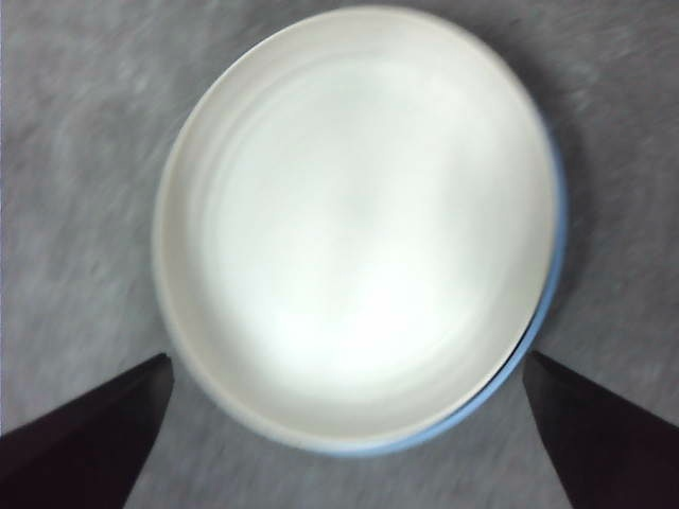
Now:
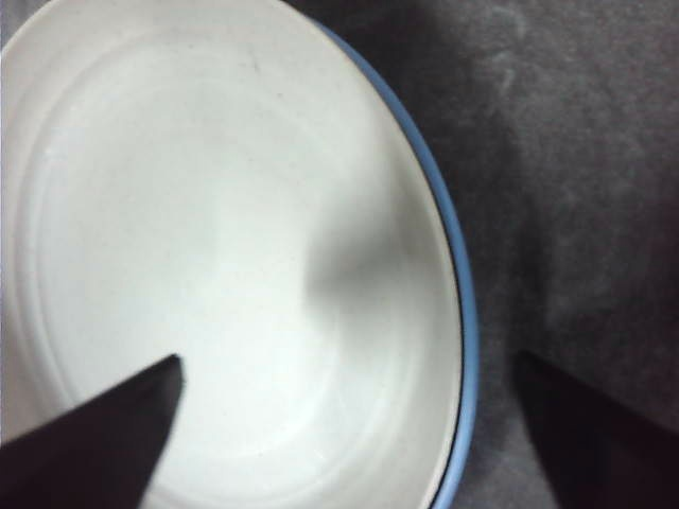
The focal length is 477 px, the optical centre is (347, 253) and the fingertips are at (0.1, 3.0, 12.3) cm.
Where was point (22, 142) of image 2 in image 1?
[234, 108]
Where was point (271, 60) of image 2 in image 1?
[440, 76]
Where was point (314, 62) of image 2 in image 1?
[476, 79]
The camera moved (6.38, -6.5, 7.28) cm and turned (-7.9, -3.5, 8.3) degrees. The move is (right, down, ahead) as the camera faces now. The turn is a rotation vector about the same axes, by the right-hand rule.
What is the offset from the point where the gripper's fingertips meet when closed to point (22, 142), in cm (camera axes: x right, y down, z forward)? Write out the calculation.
In image 1: (234, 108)
Lens distortion: small
With the camera's turn undone = (234, 108) rotated by (7.9, 3.5, -8.3) degrees = (234, 52)
Shift in x = 234 − 22 = 212 px
Pixels from centre = 234 − 347 = -113 px
Depth = (focal length × move right − pixels from centre × move ahead) / shift = (477 × 6.38 − (-113) × 7.28) / 212 = (3043.26 − (-822.64)) / 212 = 3865.9 / 212 = 18.2 cm
Right of the camera = (x − centre x) × depth / focal length = (22 − 347) × 18.2 / 477 = -12.4 cm
Down from the camera = (y − centre y) × depth / focal length = (142 − 253) × 18.2 / 477 = -4.2 cm
Offset = (right, down, depth) − fingertips = (-12.4, -4.2, 18.2) − (0.1, 3.0, 12.3) = (-12.5, -7.2, 5.9) cm
Is that point where the fingertips would close? no
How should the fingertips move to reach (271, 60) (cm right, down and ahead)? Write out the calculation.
In image 1: (440, 76)
Lens distortion: small
With the camera's turn undone = (440, 76) rotated by (7.9, 3.5, -8.3) degrees = (444, -21)
Shift in x = 444 − 271 = 173 px
Pixels from centre = 444 − 347 = 97 px
Depth = (focal length × move right − pixels from centre × move ahead) / shift = (477 × 6.38 − 97 × 7.28) / 173 = (3043.26 − 706.16) / 173 = 2337.1 / 173 = 13.5 cm
Right of the camera = (x − centre x) × depth / focal length = (271 − 347) × 13.5 / 477 = -2.2 cm
Down from the camera = (y − centre y) × depth / focal length = (60 − 253) × 13.5 / 477 = -5.5 cm
Offset = (right, down, depth) − fingertips = (-2.2, -5.5, 13.5) − (0.1, 3.0, 12.3) = (-2.3, -8.5, 1.2) cm
Is that point where the fingertips would close? no
